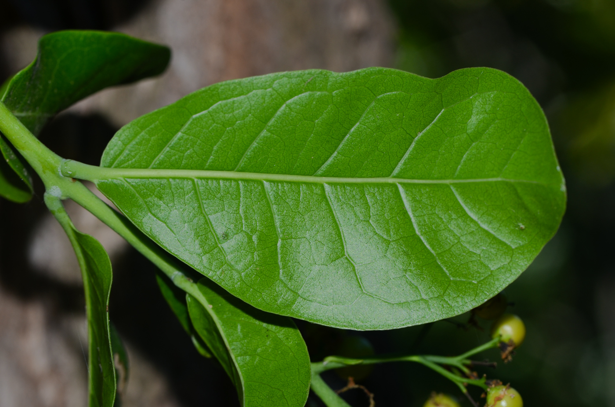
Operator: Jaw opening for the large green leaf seen at (347,189)? Use a full sentence.
Robot: The large green leaf seen at (347,189) measures 4.4cm across.
Operator: What's the span of the large green leaf seen at (347,189) along its longest direction? Use a full sentence.
Robot: End to end, the large green leaf seen at (347,189) spans about 8.6cm.
Operator: What's the physical length of the pale green midrib seen at (231,174)? Use a full sentence.
Robot: A ruler laid along the pale green midrib seen at (231,174) would read about 8.7cm.
